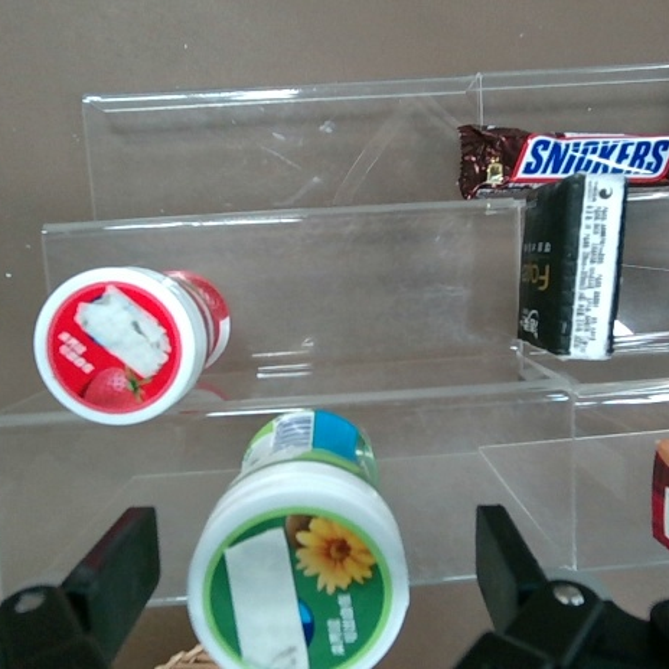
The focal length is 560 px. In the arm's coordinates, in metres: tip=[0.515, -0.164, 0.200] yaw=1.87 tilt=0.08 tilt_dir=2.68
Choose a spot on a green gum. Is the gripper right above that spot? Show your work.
Green gum: at (300, 565)
Going straight down, the gripper lands at: (319, 514)
Error right in the image ≈ -0.004 m
Error up in the image ≈ -0.003 m
Image right, in the arm's axes = (cos(yaw), sin(yaw)) = (cos(1.87), sin(1.87)) = (-0.295, 0.956)
Image up, in the arm's axes = (-sin(yaw), cos(yaw)) = (-0.956, -0.295)
Move = error right × image right + error up × image up = -0.004 × (-0.295, 0.956) + (-0.003) × (-0.956, -0.295) = (0.004, -0.003) m
Goal = tip + move = (0.515, -0.164) + (0.004, -0.003) = (0.519, -0.167) m
Distance to move = √(0.004² + (-0.003)²) = 0.005 m
Lined up (within 0.02 m)? 0.005 < 0.02, so yes
